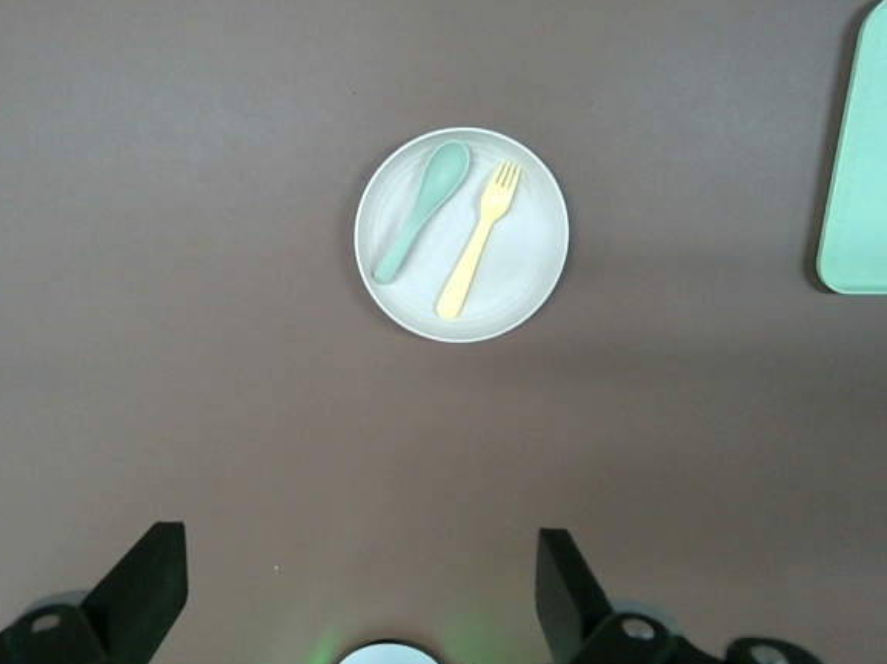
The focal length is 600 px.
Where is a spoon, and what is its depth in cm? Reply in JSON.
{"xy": [418, 212], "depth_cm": 55.9}
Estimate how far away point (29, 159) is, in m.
0.56
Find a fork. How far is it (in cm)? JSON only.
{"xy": [480, 239], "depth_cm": 57.1}
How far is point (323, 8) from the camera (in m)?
0.53
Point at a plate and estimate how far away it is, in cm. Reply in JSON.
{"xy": [526, 277], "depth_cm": 58.3}
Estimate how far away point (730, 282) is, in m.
0.58
